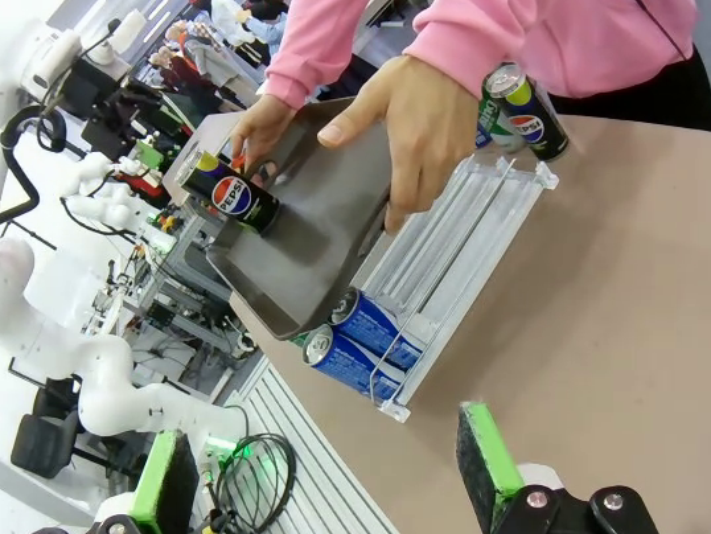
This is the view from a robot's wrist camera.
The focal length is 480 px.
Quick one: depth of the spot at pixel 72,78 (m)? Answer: Close to 0.463 m.
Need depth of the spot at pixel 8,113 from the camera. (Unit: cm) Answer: About 49.0 cm from the camera.
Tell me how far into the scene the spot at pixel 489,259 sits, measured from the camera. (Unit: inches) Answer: About 24.0 in from the camera.
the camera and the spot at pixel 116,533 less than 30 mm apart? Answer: No.
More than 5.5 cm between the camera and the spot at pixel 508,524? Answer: Yes.
